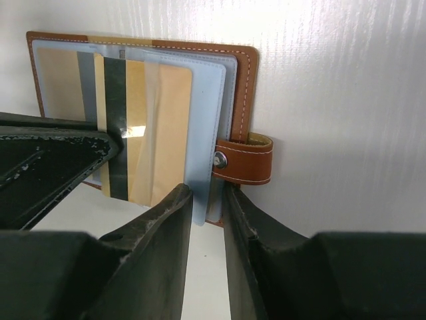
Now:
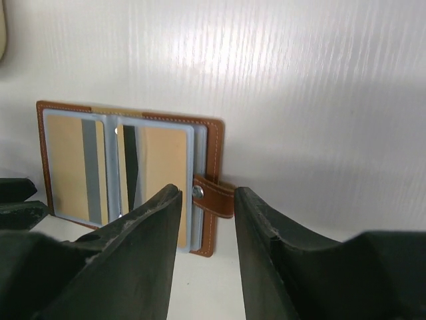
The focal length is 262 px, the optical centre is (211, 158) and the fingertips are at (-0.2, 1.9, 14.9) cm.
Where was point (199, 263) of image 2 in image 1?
[217, 234]
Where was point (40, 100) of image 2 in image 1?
[30, 30]
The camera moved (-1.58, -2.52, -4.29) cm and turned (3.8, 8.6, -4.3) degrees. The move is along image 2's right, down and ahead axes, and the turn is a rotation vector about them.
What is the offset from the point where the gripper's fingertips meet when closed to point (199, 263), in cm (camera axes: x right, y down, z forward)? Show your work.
Same point in image 1: (217, 234)
Lens distortion: small
With the camera's turn undone = (217, 234) rotated by (-3.8, -8.6, 4.3) degrees = (171, 253)
Parallax in x = 171 − 199 = -28 px
Pixels from centre = 171 − 211 = -40 px
Depth = (focal length × move right − pixels from centre × move ahead) / parallax = (262 × (-1.58) − (-40) × (-4.29)) / (-28) = (-413.96 − 171.6) / (-28) = -585.56 / (-28) = 20.9 cm
Right of the camera = (x − centre x) × depth / focal length = (199 − 211) × 20.9 / 262 = -1.0 cm
Down from the camera = (y − centre y) × depth / focal length = (263 − 158) × 20.9 / 262 = 8.4 cm
Offset = (right, down, depth) − fingertips = (-1.0, 8.4, 20.9) − (-0.2, 1.9, 14.9) = (-0.8, 6.5, 6.0) cm
Is that point where the fingertips would close? no
